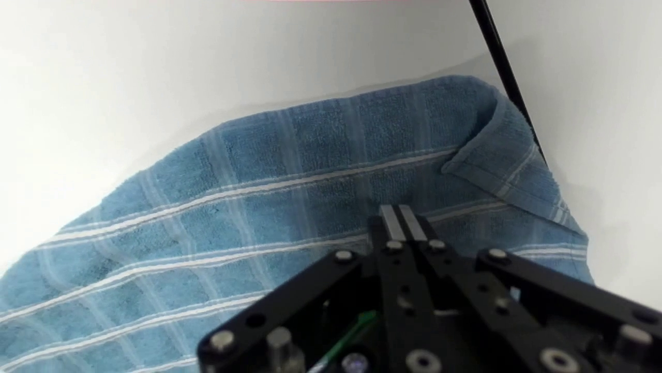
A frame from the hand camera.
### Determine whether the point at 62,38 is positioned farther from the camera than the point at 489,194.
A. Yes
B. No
B

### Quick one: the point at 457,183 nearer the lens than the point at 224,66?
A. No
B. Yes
A

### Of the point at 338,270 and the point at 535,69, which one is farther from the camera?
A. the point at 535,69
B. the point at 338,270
A

